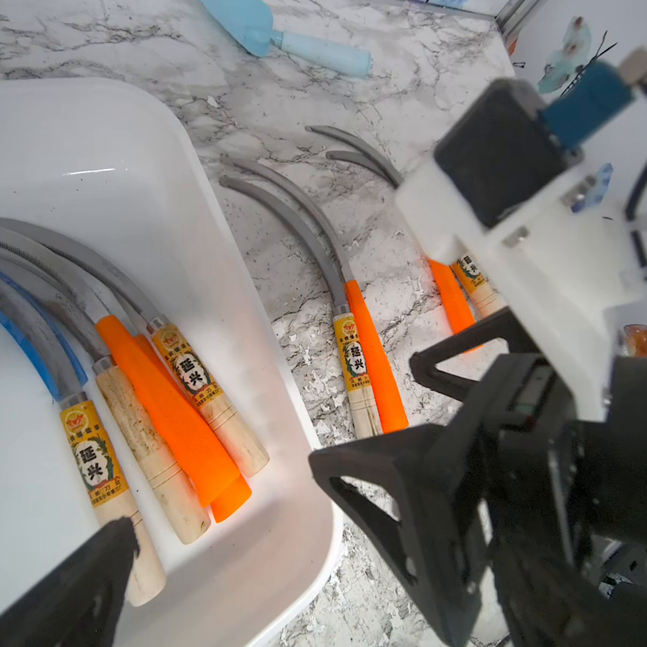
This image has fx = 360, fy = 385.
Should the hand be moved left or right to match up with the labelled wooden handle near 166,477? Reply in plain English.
To line up with the labelled wooden handle near 166,477, the gripper must shift left.
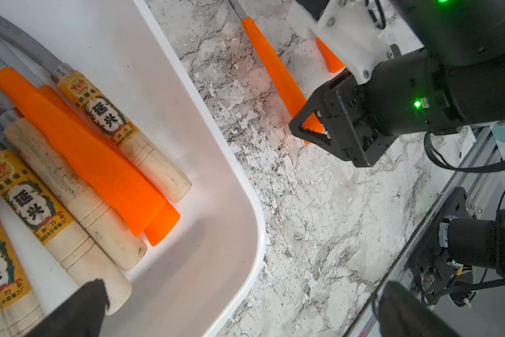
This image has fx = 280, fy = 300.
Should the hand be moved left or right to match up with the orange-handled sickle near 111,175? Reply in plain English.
To line up with the orange-handled sickle near 111,175, the gripper must shift left.
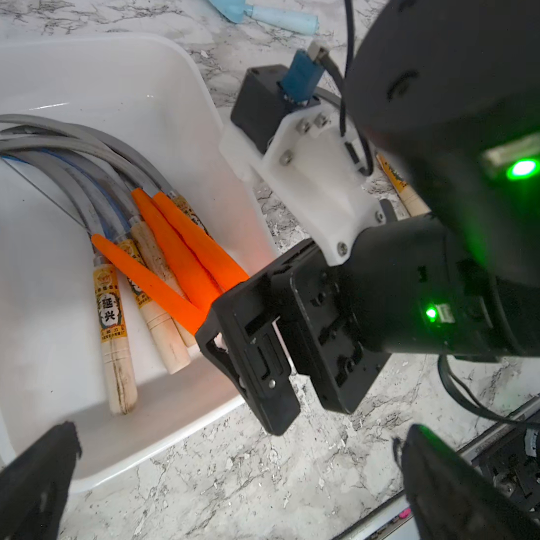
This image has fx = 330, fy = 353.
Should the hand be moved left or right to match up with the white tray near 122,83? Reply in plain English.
To line up with the white tray near 122,83, the gripper must shift left.
